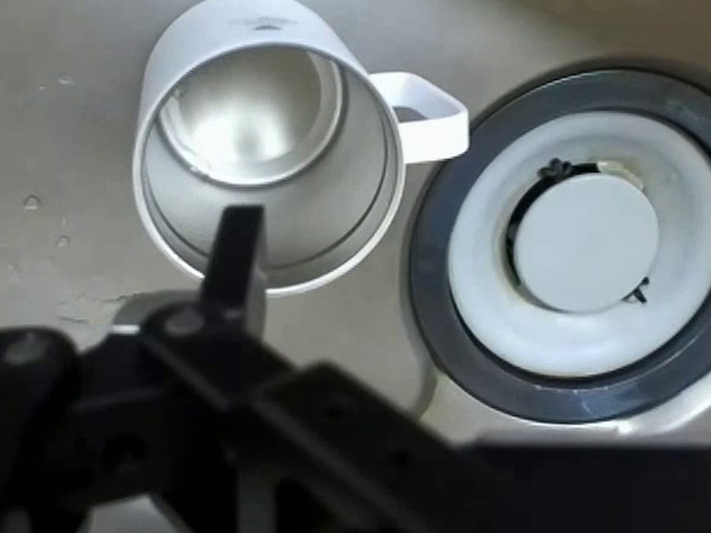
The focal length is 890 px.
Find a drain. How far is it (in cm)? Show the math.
Position in the image: (587, 243)
Edges: (534, 419), (639, 69)
Span in pixels = sqrt((639 - 534)^2 + (419 - 69)^2) = 365 px
Physical span: about 18.5 cm
Distance from the camera = focal length * physical span / span in pixels = 890 * 18.5 / 365 = 45.1 cm
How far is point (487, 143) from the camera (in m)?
0.407
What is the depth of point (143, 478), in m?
0.116
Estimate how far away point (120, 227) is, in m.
0.375
